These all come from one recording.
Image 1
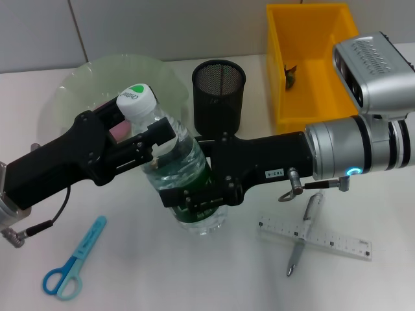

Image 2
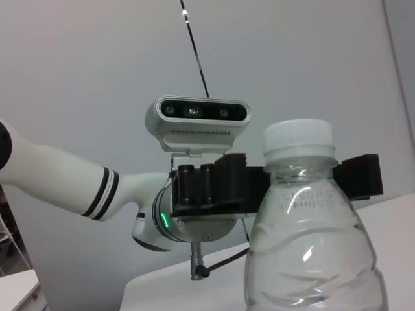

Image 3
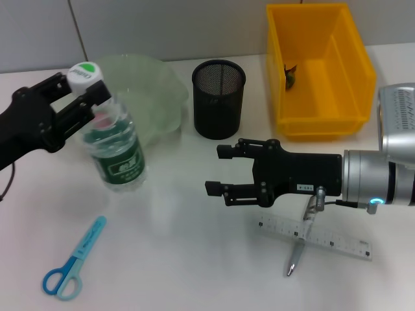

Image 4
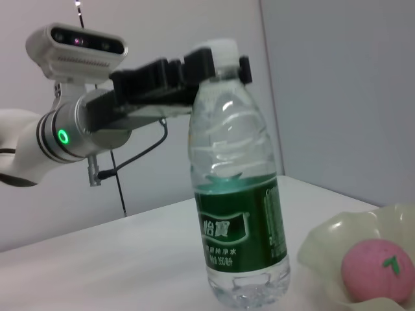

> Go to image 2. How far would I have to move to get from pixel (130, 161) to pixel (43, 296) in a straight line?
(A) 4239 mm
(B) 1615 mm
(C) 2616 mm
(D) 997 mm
D
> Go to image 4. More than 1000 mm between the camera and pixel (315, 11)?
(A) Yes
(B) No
B
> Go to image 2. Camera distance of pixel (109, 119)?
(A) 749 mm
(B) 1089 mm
A
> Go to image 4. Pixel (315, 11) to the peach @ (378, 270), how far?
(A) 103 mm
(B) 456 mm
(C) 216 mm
B
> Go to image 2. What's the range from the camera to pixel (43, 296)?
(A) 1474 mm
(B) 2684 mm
A
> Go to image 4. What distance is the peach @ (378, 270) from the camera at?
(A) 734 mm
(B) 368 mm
B
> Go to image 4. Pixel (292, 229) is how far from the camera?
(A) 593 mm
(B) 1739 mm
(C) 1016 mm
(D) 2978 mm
A
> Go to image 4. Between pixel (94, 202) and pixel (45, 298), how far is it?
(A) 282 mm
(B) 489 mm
A
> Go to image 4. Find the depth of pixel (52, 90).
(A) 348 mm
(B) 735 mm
B
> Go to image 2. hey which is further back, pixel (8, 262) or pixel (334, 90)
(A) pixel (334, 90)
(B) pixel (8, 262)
B
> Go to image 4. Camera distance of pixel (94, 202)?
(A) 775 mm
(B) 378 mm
A
